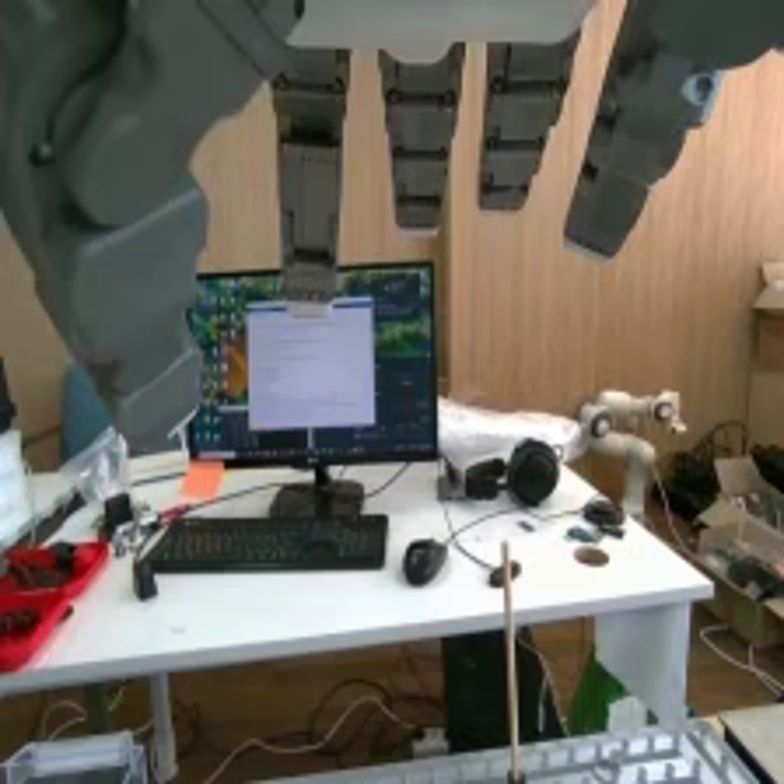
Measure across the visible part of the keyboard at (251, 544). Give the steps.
Physical size: about 43.1 cm
Opposite edges: (155, 547), (382, 542)
Size in the image = sqrt((382 - 155)^2 + (547 - 542)^2) = 227 px
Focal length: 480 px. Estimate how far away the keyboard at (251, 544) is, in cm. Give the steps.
Distance from the camera = focal length * physical size / size in the image = 480 * 43.1 / 227 = 91.1 cm
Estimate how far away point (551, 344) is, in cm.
273.1
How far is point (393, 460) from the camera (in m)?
1.034
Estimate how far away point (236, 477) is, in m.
1.229
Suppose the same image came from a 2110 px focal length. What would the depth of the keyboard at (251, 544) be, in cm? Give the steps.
Distance from the camera = focal length * physical size / size in the image = 2110 * 43.1 / 227 = 400.6 cm
